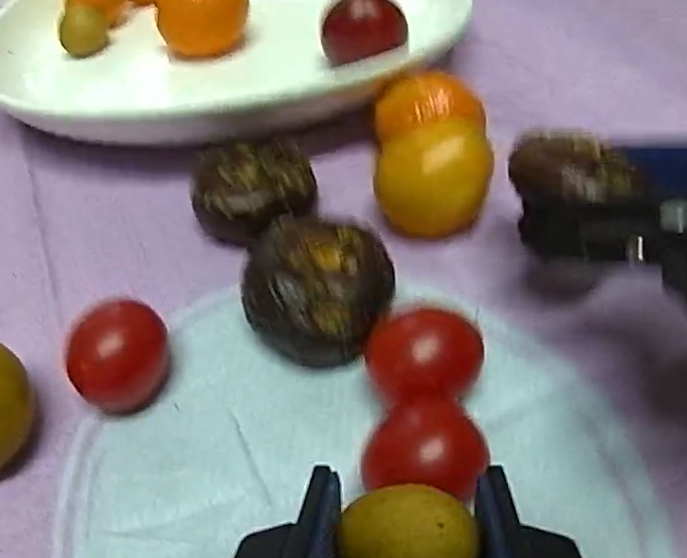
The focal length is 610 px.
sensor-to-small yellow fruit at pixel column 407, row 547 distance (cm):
10.1
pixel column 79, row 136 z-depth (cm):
21.7
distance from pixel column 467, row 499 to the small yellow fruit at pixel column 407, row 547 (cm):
3.2
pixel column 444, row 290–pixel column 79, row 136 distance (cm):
14.9
